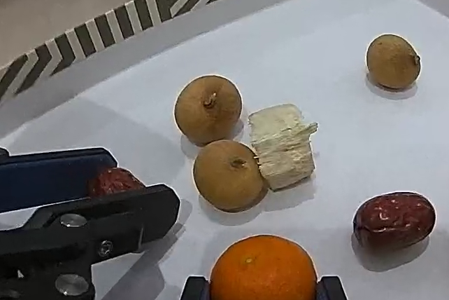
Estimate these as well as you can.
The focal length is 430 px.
Which of the image's two halves, left or right, should you print if you want the red date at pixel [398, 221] in the print?
Answer: right
If the image is turned a quarter turn clockwise, does the orange at pixel [261, 280] end up lower or higher than the red date?
Answer: higher
